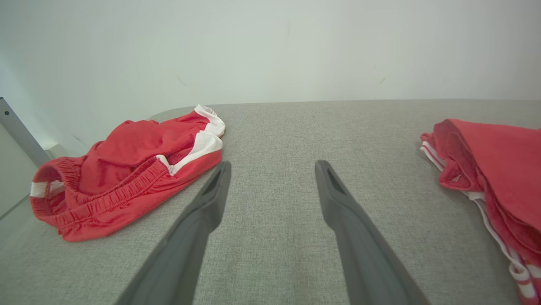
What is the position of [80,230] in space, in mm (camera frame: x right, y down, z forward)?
(-198, 72, 205)

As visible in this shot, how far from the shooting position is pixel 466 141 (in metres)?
0.21

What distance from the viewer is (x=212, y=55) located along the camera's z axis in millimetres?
569

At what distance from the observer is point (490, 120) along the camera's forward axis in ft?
1.05

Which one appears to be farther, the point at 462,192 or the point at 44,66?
the point at 44,66

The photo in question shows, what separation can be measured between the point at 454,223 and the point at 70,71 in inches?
37.81

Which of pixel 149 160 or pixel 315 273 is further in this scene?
pixel 149 160

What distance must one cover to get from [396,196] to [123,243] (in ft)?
0.92

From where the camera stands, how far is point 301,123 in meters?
0.35

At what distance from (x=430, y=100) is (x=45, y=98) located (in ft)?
3.68

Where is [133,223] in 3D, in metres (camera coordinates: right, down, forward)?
(-0.146, 0.066, 0.214)

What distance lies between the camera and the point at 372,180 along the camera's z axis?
230 millimetres

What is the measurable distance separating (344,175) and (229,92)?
1.623 ft

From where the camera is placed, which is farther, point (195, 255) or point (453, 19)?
point (453, 19)

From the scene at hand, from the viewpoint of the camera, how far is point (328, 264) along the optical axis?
0.17m

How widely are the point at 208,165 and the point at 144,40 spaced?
525 millimetres

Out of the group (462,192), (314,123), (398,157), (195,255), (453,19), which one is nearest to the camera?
(195,255)

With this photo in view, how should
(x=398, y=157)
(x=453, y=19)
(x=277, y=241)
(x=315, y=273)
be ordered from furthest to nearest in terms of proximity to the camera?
(x=453, y=19)
(x=398, y=157)
(x=277, y=241)
(x=315, y=273)

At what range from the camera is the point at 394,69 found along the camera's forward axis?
56.5 centimetres

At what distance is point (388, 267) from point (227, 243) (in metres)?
0.16

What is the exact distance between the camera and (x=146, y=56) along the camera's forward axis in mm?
577

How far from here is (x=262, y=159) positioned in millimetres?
273

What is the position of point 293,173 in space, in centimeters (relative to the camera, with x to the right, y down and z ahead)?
(2.6, 1.5, 24.9)
